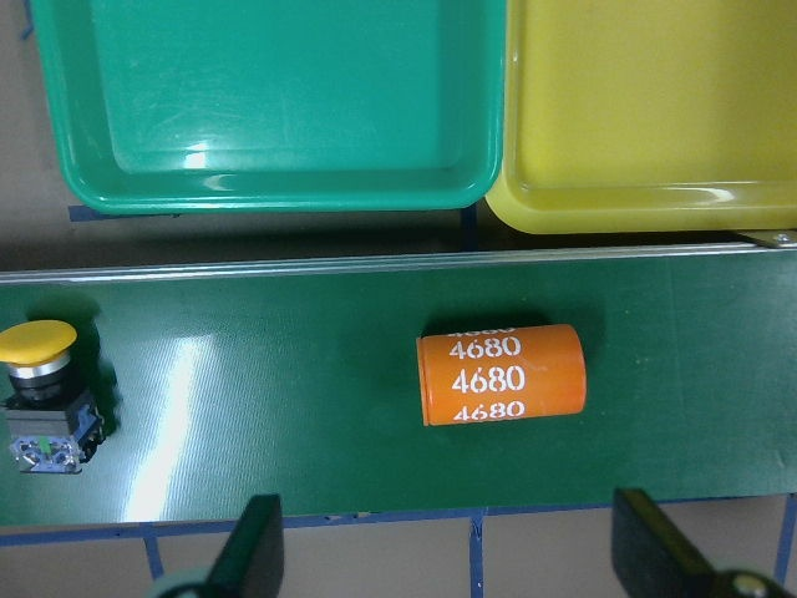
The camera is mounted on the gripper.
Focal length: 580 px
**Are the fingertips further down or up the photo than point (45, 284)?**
down

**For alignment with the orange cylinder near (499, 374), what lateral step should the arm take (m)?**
0.037 m right

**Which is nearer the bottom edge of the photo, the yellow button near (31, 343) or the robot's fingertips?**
the robot's fingertips

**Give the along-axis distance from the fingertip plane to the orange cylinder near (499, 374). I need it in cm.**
about 12.8 cm

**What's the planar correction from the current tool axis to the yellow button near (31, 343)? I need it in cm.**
19.5 cm left and 2.2 cm up

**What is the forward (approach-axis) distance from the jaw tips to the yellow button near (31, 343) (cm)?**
about 12.8 cm

